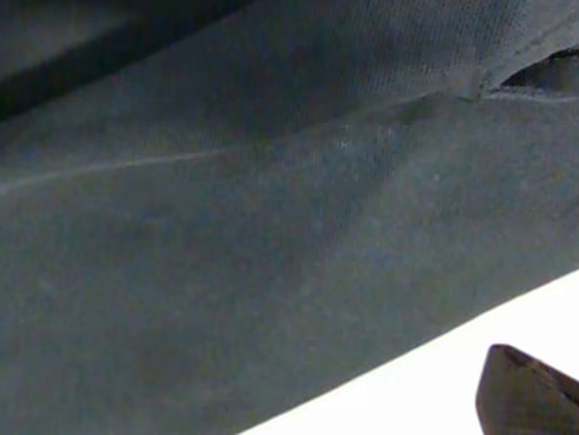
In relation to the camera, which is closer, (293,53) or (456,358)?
(293,53)

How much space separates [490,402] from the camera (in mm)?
99

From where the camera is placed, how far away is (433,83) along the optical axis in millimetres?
152

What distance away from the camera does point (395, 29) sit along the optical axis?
0.145 m

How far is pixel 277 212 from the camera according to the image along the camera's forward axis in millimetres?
164

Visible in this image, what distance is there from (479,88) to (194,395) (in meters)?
0.123

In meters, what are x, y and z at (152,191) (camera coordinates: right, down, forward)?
(-0.039, -0.007, 0.158)

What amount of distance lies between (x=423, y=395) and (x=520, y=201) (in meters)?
0.067

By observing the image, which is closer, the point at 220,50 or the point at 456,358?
the point at 220,50

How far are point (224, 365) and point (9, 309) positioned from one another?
0.069 meters

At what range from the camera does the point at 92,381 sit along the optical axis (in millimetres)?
179

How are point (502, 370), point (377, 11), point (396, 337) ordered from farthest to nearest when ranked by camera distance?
1. point (396, 337)
2. point (377, 11)
3. point (502, 370)

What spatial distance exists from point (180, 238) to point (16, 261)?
51 millimetres

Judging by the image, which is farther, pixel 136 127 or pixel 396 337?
pixel 396 337

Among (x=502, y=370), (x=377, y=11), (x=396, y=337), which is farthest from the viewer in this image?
(x=396, y=337)

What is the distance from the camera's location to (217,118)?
0.148 meters

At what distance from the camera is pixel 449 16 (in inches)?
5.71

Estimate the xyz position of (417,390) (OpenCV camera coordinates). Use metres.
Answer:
(0.039, 0.053, 0.190)

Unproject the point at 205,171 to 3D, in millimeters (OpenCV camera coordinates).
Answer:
(-24, -13, 158)

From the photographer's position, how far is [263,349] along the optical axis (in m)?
0.180

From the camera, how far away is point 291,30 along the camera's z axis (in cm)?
14.4

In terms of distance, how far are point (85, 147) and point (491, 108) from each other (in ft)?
0.357

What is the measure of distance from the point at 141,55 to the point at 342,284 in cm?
8.7
